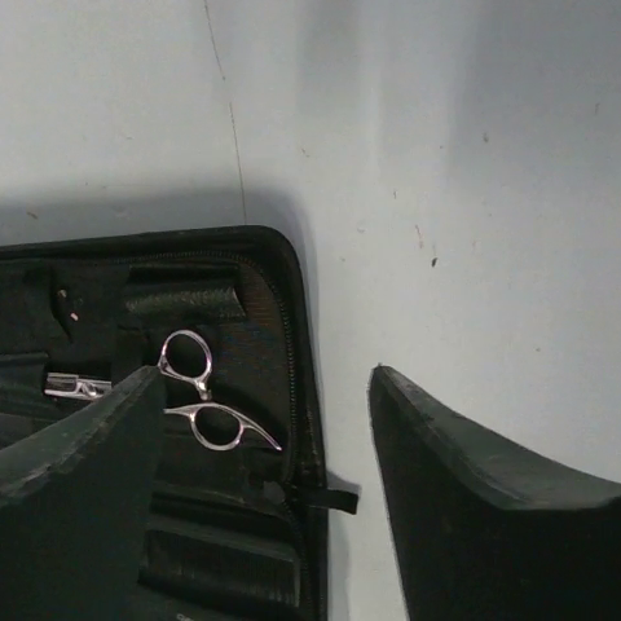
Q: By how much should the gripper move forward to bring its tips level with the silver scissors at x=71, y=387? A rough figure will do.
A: Roughly 0.06 m ahead of the tips.
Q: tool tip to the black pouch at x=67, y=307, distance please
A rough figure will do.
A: Close to 0.15 m.
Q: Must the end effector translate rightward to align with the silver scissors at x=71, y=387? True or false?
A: False.
